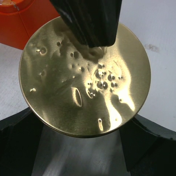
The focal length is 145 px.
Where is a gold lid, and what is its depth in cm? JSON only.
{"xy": [79, 73], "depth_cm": 8.6}
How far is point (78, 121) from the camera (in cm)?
7.8
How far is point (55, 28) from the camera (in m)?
0.094
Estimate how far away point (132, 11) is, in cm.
22.2
